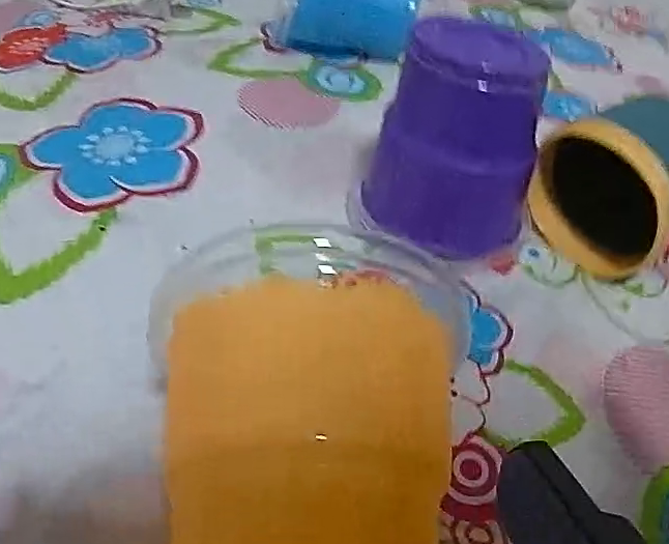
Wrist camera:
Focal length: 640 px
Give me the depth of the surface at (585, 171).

0.274 m.

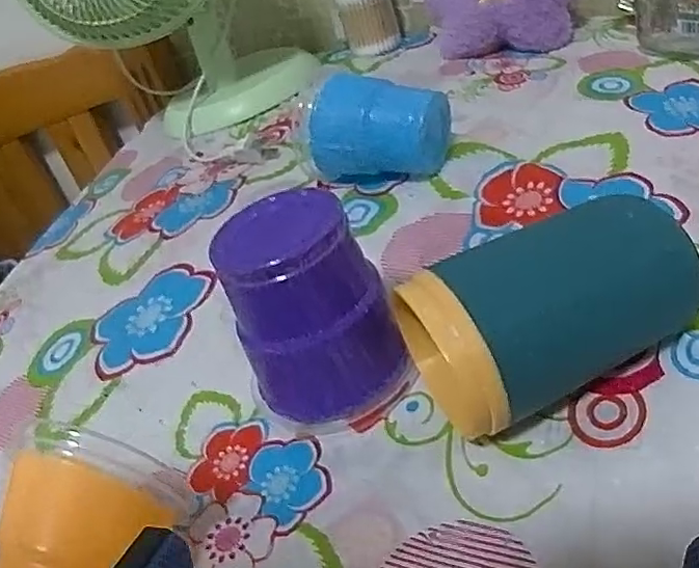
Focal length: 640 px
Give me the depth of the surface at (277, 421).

0.271 m.

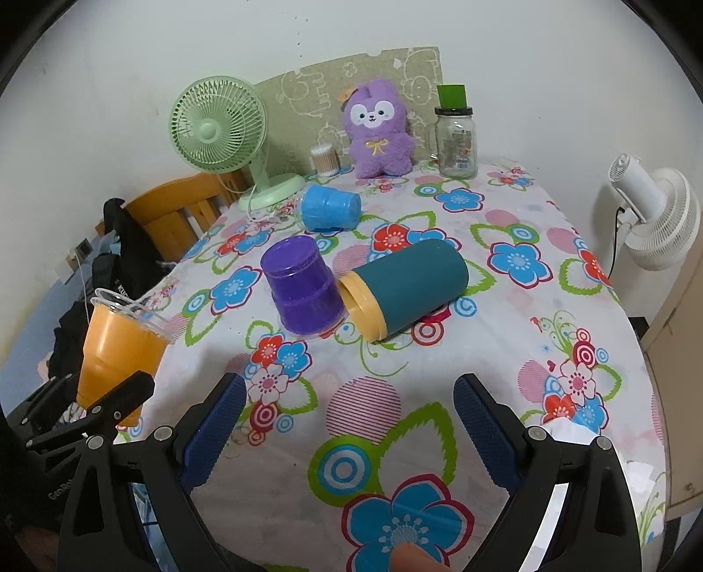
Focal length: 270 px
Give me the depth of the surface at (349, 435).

0.185 m.

